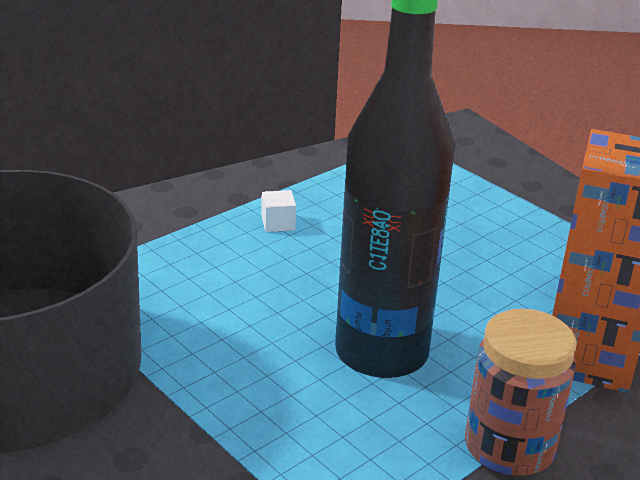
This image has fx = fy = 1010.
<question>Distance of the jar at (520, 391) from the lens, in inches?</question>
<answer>25.6 inches.</answer>
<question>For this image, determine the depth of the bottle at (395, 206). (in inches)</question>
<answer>27.4 inches.</answer>
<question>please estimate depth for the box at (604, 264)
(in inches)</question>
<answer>28.5 inches.</answer>
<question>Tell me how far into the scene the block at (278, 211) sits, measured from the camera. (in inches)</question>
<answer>36.9 inches.</answer>
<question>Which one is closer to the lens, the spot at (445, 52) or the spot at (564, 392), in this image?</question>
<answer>The spot at (564, 392).</answer>
